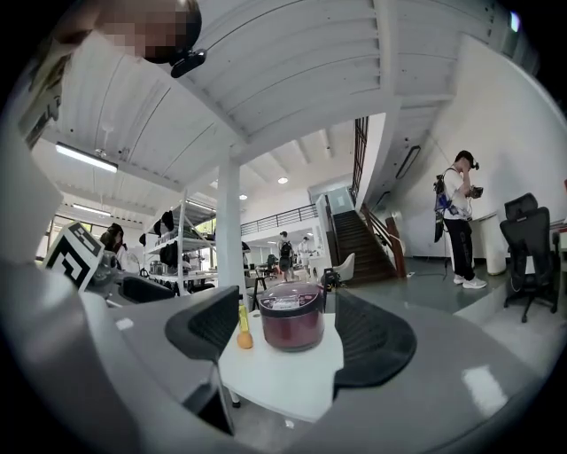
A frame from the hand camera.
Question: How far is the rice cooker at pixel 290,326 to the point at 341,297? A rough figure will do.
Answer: Around 0.4 m

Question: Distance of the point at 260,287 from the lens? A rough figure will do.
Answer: Around 1.7 m

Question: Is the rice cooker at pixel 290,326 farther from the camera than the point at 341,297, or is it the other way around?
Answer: The rice cooker at pixel 290,326

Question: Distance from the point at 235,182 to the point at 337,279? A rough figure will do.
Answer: Around 1.8 m

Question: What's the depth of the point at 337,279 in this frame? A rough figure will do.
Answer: Around 1.2 m

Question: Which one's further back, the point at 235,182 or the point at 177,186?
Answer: The point at 177,186

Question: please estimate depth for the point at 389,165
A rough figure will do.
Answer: Around 2.5 m

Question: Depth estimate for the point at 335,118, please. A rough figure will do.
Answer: Around 1.3 m

